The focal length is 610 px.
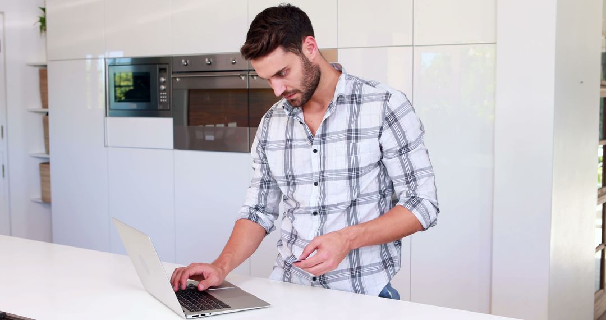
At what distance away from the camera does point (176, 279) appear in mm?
1627

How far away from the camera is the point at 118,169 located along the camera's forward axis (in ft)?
13.4

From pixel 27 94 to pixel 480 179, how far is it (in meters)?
3.61

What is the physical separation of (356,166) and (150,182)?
2497 millimetres

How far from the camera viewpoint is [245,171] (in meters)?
3.54

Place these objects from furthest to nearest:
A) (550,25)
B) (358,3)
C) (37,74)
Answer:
(37,74)
(358,3)
(550,25)

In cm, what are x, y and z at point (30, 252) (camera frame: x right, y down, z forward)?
(-93, 32, 209)

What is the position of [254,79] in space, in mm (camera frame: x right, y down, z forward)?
(-277, -459, 3494)

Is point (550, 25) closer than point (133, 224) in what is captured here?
Yes

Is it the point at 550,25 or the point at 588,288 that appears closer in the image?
the point at 550,25

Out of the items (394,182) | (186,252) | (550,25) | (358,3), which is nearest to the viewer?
(394,182)

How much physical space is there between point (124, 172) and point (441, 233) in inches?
85.2

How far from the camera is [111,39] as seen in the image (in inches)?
158

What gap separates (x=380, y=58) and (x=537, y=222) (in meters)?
1.08

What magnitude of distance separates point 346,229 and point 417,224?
215 millimetres

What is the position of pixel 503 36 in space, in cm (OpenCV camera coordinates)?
(89, -55, 274)

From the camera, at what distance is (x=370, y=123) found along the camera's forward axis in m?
1.71

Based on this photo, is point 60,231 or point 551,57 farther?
point 60,231

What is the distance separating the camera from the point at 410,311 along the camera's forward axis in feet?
4.72

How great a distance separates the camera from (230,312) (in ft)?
4.76

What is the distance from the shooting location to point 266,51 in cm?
164

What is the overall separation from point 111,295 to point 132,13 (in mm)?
2690

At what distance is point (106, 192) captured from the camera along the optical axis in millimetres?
4160
